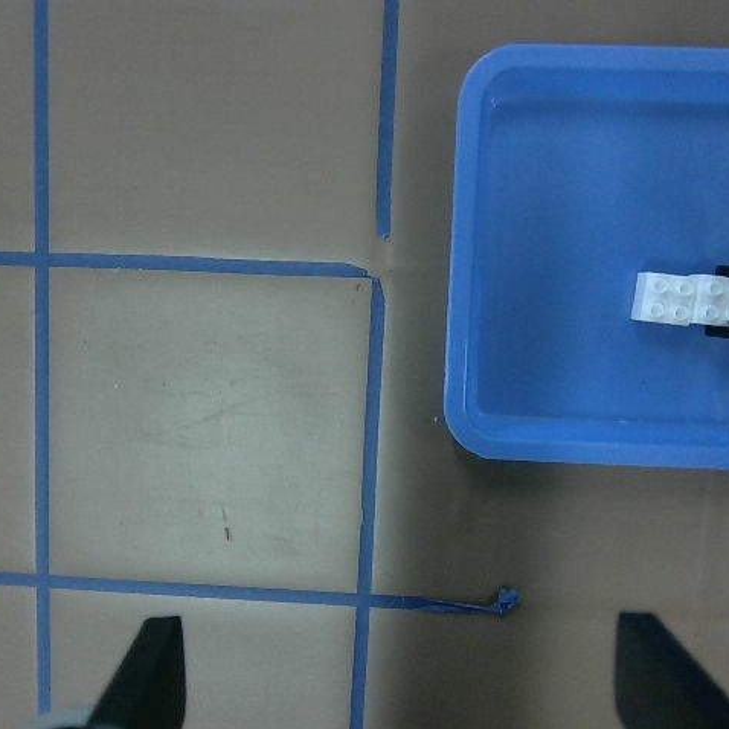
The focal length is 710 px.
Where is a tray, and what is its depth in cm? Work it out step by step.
Pixel: (613, 160)
Edge pixels: (638, 463), (647, 47)
Size in pixels = √((647 − 638)² + (463 − 47)²) = 416 px
Physical size ≈ 25.9 cm
Distance from the camera = focal length × physical size / size in pixels = 710 × 25.9 / 416 = 44.2 cm
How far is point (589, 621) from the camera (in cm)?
51.2
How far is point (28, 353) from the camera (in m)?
0.509
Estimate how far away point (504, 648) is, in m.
0.518
